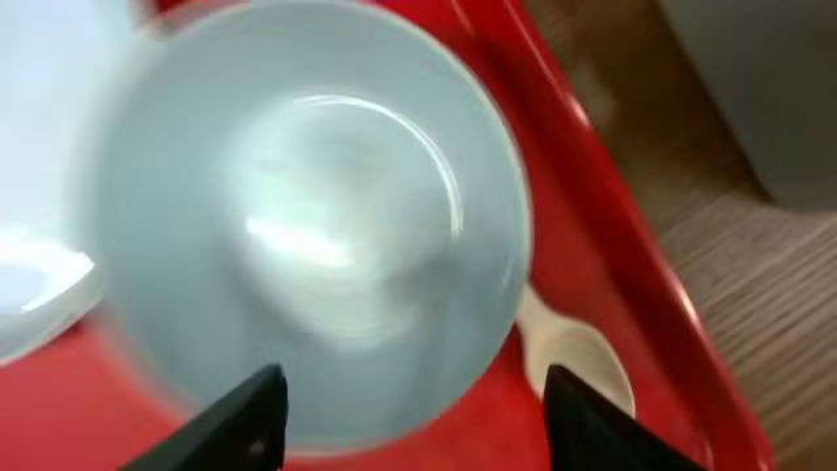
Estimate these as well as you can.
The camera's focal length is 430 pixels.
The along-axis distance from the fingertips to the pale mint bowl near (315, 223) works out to 7.2 centimeters.
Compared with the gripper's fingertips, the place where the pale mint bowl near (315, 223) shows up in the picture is higher.
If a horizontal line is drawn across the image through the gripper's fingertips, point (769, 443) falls below it.
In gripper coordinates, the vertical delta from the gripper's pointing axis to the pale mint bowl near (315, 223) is 0.8 centimeters up.
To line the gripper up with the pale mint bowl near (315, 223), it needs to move 3.7 centimeters to the left.
